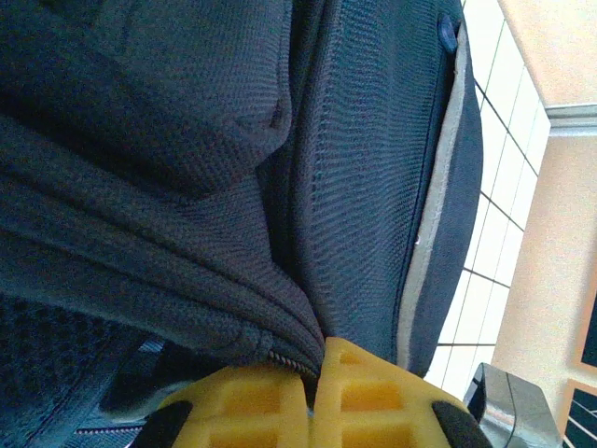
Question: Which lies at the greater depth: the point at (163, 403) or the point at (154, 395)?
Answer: The point at (154, 395)

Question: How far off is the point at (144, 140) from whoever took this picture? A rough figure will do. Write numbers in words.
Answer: Sixty-one millimetres

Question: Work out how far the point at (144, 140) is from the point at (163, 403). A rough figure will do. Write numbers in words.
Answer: Forty-five millimetres

